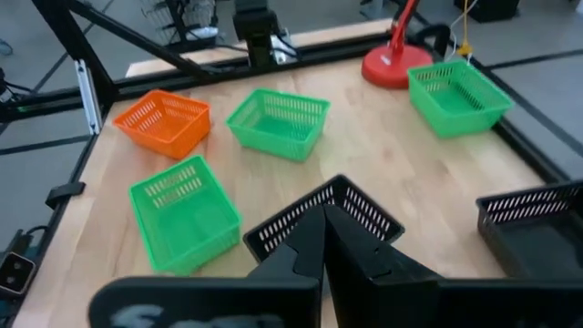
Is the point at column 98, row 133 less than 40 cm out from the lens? No
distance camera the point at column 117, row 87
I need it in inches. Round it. 26 in
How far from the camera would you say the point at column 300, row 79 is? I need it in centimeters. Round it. 64 cm
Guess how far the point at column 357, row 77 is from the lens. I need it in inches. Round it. 25 in
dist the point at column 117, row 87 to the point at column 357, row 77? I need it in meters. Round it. 0.54 m
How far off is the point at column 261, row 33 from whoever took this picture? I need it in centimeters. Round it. 62 cm
